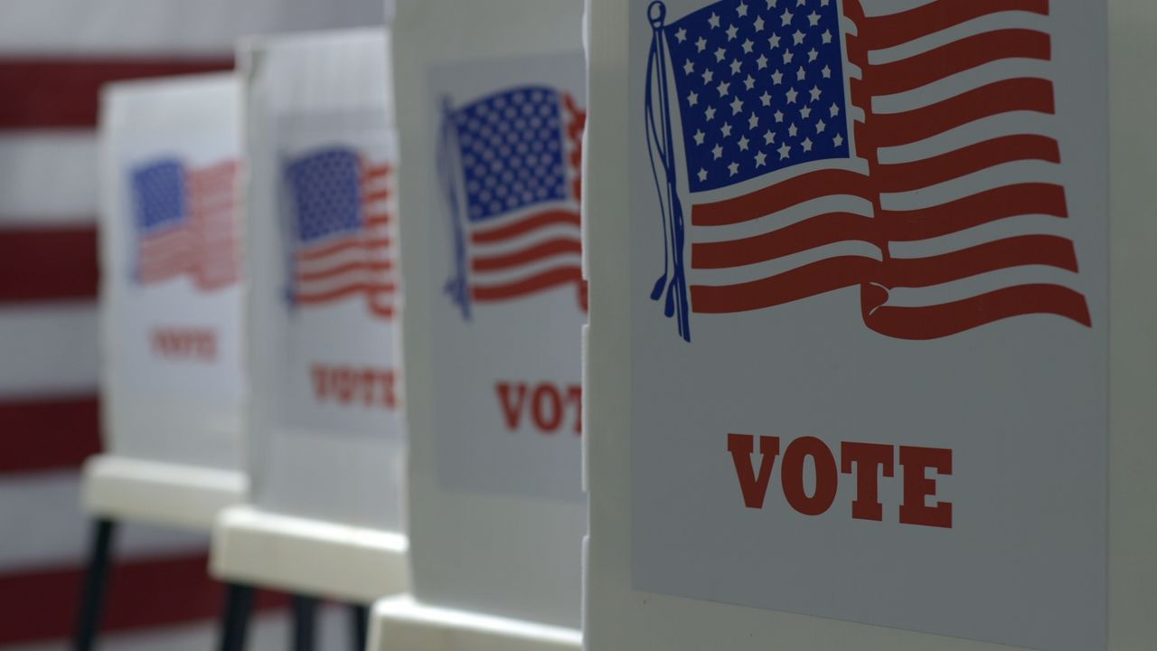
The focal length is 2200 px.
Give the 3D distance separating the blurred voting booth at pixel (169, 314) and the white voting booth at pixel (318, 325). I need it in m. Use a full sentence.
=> Between the blurred voting booth at pixel (169, 314) and the white voting booth at pixel (318, 325), the distance is 0.62m.
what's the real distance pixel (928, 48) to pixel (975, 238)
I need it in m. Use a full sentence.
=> Pixel (975, 238) lies at a distance from pixel (928, 48) of about 0.12m.
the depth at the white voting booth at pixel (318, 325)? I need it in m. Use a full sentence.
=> The white voting booth at pixel (318, 325) lies at roughly 2.13m from the camera.
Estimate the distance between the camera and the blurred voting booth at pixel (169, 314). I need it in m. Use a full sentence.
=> Looking through the camera, the blurred voting booth at pixel (169, 314) is about 2.69m away.
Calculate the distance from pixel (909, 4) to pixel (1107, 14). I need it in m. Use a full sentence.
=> The 3D distance between pixel (909, 4) and pixel (1107, 14) comes to 0.12m.
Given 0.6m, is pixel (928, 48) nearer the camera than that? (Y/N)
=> N
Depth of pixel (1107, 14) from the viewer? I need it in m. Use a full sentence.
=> The camera sees pixel (1107, 14) at a depth of 1.26m.
